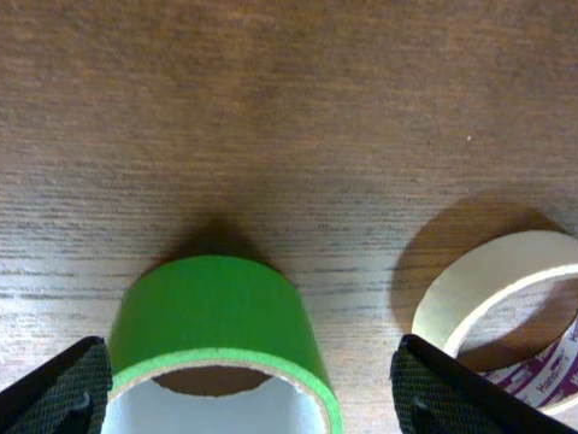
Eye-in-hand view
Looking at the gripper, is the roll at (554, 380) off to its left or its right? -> right
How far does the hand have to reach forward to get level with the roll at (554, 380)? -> 2.4 in
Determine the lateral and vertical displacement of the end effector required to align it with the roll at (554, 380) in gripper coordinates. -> right 5.6 in; down 3.1 in
